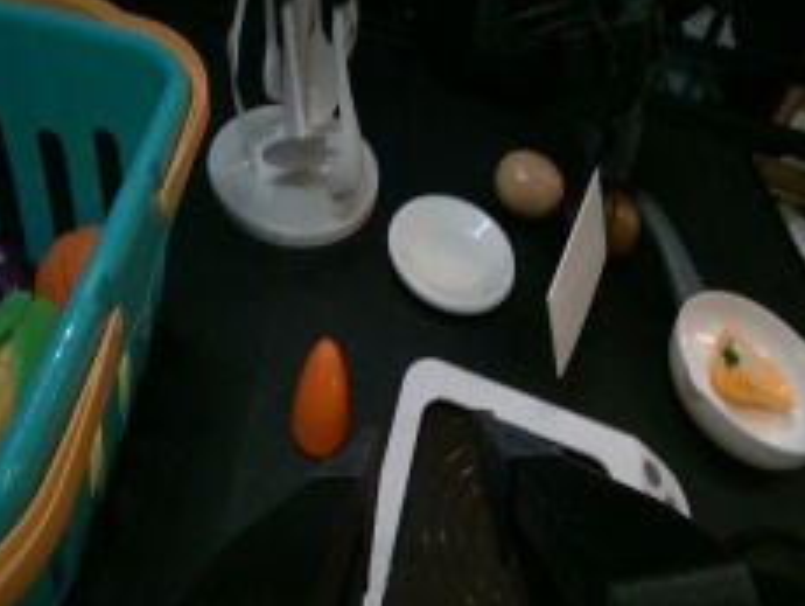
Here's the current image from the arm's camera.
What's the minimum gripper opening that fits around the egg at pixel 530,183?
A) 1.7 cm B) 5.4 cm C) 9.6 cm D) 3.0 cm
B
